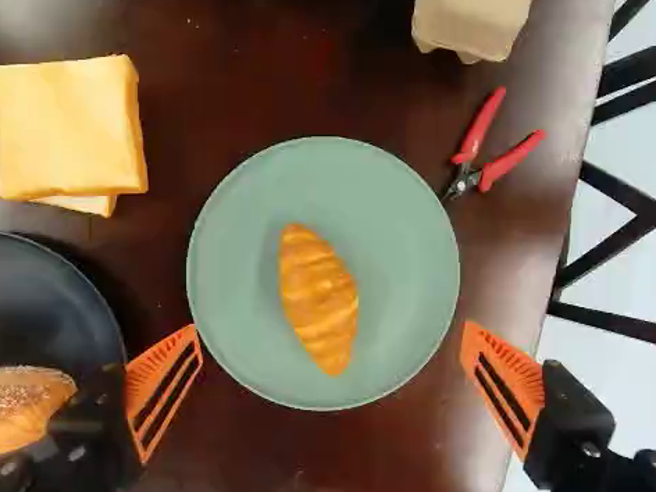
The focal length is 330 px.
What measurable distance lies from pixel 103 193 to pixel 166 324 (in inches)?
5.16

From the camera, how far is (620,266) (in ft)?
3.79

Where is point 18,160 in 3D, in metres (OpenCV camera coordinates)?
(-0.257, -0.071, 0.276)

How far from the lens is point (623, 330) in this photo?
0.47 m

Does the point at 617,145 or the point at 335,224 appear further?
the point at 617,145

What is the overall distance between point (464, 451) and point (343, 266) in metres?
0.24

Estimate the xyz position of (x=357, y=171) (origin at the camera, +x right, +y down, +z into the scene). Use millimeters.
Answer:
(29, -71, 326)

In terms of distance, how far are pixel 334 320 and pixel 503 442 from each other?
0.799ft

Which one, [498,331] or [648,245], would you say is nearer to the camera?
[498,331]

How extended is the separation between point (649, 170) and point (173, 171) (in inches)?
61.54

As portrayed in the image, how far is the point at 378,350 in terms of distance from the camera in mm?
329

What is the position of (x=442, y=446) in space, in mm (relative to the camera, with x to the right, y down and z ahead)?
(121, 213, 337)

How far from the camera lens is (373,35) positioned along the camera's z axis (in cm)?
34.3

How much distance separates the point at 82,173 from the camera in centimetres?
28.1

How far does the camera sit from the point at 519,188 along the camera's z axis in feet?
1.15

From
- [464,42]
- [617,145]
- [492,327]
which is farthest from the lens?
[617,145]

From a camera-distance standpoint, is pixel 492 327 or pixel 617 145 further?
pixel 617 145

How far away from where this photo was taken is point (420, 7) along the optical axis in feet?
0.98

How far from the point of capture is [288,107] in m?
0.34

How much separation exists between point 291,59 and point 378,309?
0.861 feet

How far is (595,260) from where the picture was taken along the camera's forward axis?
0.55 m

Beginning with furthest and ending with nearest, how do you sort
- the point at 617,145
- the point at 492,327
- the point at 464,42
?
the point at 617,145 → the point at 492,327 → the point at 464,42

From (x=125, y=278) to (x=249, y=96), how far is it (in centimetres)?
21.3
